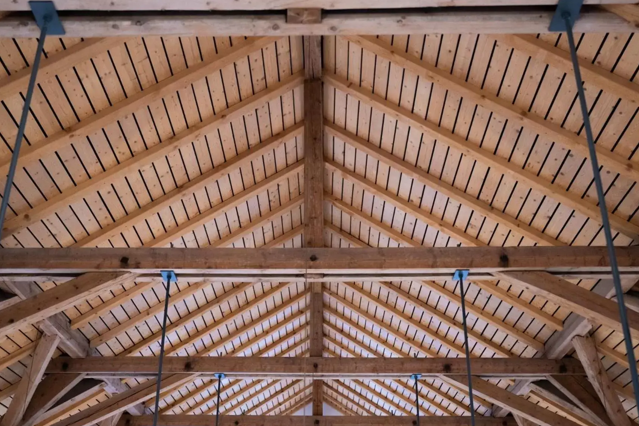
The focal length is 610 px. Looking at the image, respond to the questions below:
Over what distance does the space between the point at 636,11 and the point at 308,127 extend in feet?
13.0

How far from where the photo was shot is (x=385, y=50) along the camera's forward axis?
5563 mm

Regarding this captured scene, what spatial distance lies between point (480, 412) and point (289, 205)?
563 cm

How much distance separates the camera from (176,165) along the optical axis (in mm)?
6424

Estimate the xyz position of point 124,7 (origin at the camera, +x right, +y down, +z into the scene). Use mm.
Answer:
(-1044, -1103, 3261)

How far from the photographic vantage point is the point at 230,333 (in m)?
10.4

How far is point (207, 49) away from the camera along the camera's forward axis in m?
5.54

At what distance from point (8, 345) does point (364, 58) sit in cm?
542

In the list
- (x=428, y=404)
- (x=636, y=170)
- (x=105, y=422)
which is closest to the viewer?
(x=636, y=170)

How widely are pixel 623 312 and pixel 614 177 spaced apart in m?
3.01

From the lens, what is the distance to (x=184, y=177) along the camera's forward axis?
663 centimetres

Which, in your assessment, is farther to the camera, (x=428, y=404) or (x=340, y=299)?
(x=428, y=404)

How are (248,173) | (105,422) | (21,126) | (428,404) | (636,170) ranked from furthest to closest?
(428,404) > (105,422) > (248,173) > (636,170) > (21,126)

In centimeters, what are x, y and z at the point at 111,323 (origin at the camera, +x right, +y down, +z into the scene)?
(-281, 149, 830)

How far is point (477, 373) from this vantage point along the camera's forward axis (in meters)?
8.40

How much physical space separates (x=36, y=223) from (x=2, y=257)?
466mm

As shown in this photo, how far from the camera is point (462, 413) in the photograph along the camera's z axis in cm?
1157

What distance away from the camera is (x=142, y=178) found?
6278 millimetres

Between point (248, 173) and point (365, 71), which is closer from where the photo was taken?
point (365, 71)

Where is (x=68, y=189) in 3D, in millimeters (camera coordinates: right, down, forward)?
(-2402, -222, 5836)

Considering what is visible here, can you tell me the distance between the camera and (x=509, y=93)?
533 cm

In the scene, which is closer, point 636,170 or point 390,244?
point 636,170

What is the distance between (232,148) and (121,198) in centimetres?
129
